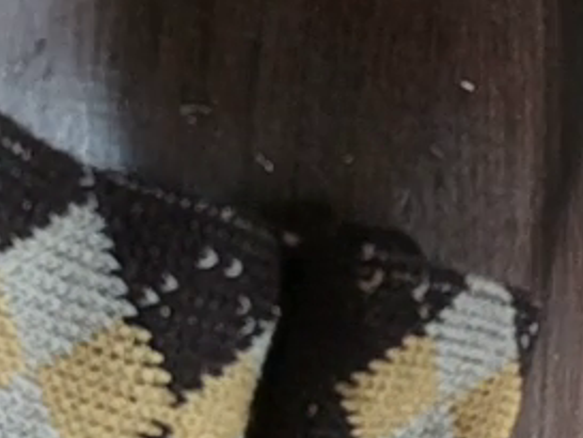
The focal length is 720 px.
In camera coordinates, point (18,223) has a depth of 65 mm.
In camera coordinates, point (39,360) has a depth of 65 mm.
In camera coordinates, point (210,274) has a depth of 74 mm.
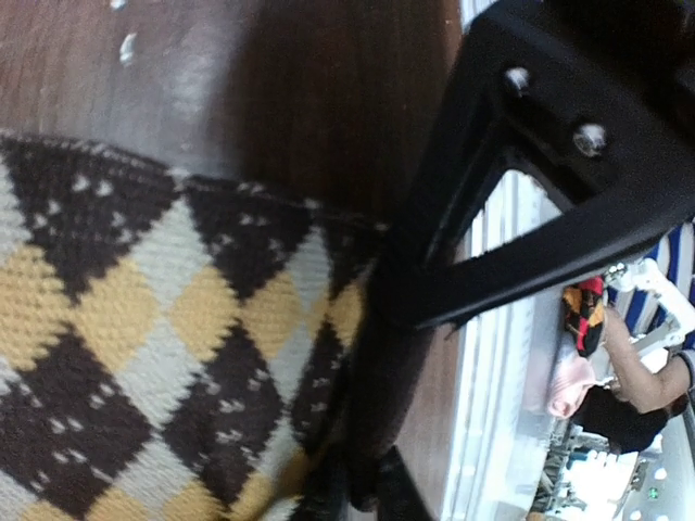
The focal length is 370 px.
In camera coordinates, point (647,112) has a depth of 49 mm.
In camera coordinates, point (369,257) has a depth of 94 mm.
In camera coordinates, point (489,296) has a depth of 72 mm.
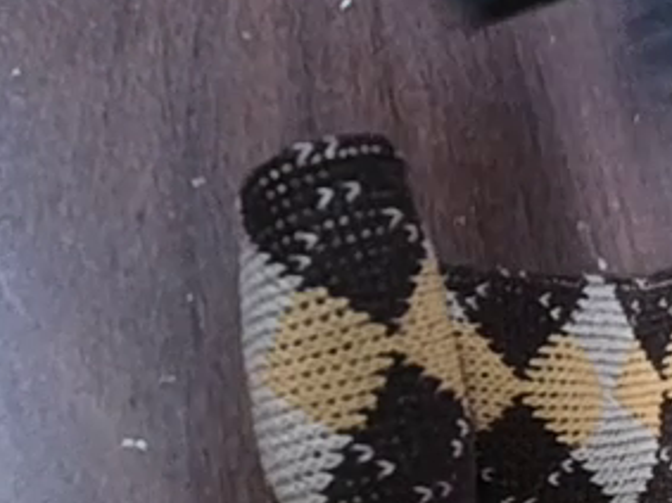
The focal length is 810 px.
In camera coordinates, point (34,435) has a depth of 101 mm.
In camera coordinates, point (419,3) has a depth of 131 mm.
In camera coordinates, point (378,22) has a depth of 128 mm.
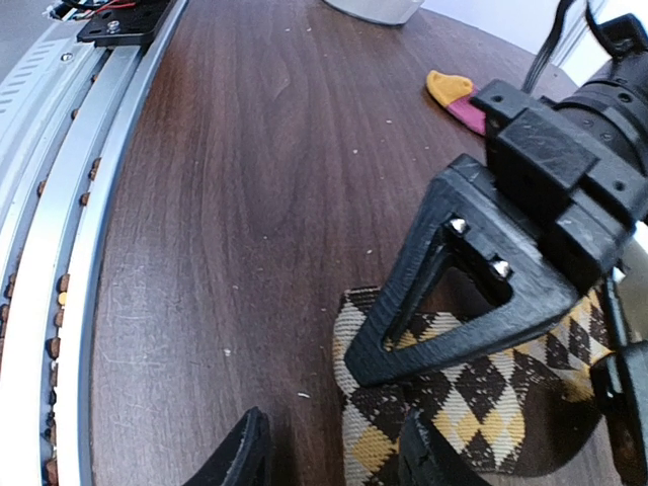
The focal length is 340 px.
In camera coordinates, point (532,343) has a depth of 156 mm.
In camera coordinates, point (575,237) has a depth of 72 mm.
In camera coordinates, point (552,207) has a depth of 82 mm.
